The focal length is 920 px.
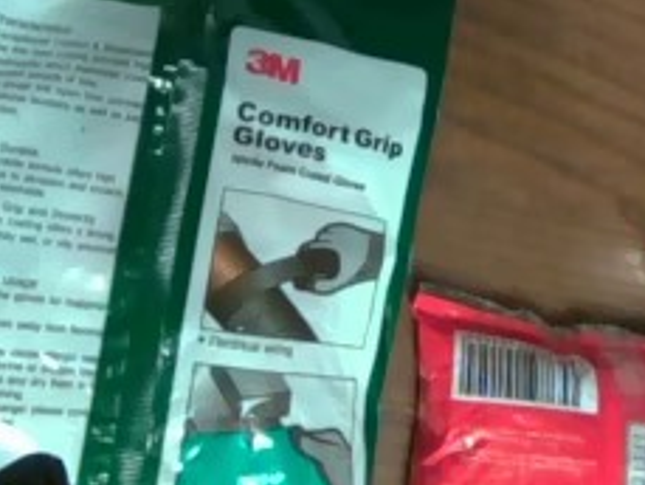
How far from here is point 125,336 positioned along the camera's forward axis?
25.4 centimetres

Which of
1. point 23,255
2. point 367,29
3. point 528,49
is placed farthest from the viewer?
point 528,49

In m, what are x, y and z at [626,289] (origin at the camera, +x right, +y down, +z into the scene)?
(0.105, 0.016, 0.305)

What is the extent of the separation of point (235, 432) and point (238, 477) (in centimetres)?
1.2

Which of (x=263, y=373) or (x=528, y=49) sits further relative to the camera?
(x=528, y=49)

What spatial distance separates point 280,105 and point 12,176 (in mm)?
73

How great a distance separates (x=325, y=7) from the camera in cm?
26.9

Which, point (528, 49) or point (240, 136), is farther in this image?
point (528, 49)

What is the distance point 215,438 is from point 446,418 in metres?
0.065

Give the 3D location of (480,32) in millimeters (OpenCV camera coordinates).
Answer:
(52, -69, 294)

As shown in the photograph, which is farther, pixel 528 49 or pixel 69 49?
pixel 528 49

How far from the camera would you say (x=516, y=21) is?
0.298 meters

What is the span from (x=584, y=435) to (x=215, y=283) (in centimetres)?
11.4

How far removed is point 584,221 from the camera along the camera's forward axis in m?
0.302

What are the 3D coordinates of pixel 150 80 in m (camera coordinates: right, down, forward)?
(-0.046, -0.045, 0.257)

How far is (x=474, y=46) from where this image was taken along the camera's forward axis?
29.4 cm

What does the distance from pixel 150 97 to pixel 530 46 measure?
0.126 metres

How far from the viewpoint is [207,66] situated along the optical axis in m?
0.260

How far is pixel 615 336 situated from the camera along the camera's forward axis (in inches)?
11.39

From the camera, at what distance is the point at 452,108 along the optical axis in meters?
0.291

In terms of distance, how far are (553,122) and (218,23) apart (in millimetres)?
116

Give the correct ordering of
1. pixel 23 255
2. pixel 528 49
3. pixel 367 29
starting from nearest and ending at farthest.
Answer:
pixel 23 255, pixel 367 29, pixel 528 49

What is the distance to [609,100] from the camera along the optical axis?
12.02 inches
